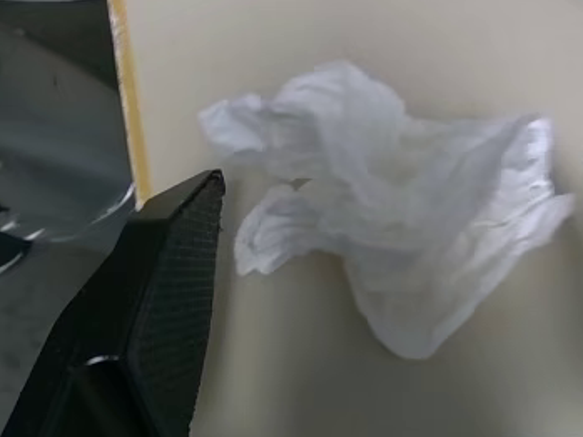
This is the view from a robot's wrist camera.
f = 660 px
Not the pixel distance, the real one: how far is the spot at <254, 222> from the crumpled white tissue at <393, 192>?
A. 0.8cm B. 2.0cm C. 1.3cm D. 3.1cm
D
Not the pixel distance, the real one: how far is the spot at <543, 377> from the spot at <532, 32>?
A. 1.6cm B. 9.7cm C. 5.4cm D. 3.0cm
B
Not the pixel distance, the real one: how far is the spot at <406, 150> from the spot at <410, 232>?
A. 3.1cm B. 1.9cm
B
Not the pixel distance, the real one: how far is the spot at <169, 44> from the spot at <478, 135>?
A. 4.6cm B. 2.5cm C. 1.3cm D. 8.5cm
D
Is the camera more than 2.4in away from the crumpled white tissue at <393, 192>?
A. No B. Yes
B
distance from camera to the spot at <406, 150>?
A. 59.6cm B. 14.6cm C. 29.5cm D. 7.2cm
B
